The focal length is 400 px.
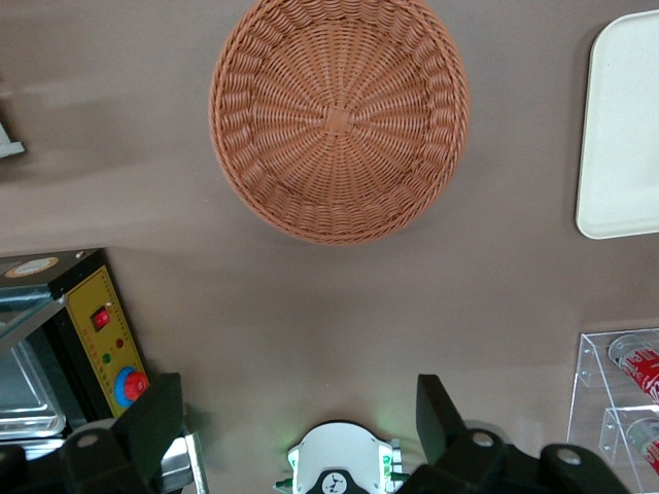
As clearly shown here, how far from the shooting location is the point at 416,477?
84 millimetres

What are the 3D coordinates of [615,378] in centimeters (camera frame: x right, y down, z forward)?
(44.9, 20.0, 63.0)

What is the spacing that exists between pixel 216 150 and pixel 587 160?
461 mm

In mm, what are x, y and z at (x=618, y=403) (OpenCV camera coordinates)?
(467, 247, 648)

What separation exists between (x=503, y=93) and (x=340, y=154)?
0.209m

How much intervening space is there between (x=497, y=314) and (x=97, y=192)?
1.985 feet

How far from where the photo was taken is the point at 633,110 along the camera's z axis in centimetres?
48.0

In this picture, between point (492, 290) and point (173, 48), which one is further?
point (492, 290)

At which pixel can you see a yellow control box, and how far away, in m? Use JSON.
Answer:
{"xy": [102, 336], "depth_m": 0.555}

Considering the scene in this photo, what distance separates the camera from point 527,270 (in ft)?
1.866

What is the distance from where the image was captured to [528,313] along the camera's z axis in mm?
597

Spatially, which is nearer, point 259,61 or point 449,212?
point 259,61

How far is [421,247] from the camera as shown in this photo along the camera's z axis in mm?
563

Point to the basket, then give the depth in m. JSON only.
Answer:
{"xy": [340, 113], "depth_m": 0.486}

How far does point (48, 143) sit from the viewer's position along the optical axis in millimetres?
529

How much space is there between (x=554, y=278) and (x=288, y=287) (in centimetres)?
38.6

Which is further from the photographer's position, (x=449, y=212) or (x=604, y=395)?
(x=604, y=395)

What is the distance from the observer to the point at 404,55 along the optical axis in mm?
454

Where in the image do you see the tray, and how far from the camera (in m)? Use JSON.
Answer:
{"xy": [624, 134], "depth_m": 0.491}

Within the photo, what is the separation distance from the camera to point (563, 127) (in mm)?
492
